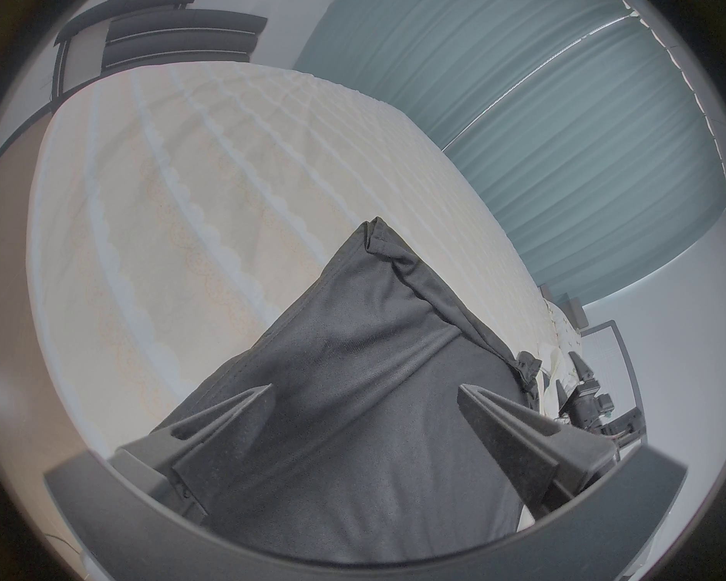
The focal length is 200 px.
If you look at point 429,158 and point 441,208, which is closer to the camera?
point 441,208

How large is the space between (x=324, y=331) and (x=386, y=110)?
995 millimetres

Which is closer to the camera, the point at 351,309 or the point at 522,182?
the point at 351,309

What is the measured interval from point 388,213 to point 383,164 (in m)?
0.159

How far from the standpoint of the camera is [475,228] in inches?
22.32

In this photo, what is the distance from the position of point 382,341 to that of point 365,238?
0.379 ft

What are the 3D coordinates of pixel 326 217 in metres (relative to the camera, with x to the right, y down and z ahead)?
(-0.040, -0.080, 0.210)

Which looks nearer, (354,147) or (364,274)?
(364,274)

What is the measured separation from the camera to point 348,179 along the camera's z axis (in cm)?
26.5

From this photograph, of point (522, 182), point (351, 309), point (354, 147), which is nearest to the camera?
point (351, 309)

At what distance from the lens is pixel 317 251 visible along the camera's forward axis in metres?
0.185

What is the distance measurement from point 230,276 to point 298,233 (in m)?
0.076

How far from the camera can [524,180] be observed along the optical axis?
1.009 m

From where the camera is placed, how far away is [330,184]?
0.239 metres

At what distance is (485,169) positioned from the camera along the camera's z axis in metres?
1.115

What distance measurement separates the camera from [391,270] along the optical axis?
0.740 feet

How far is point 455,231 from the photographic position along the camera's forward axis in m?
0.424

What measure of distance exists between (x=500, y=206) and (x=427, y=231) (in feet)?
4.348

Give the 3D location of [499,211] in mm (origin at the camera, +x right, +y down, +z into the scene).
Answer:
(987, -576, 1221)

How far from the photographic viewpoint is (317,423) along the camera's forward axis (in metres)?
0.118

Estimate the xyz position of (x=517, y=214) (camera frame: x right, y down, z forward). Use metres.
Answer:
(1.102, -0.548, 1.156)

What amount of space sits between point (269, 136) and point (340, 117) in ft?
0.823

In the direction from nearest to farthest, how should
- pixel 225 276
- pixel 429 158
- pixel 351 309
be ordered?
pixel 225 276, pixel 351 309, pixel 429 158
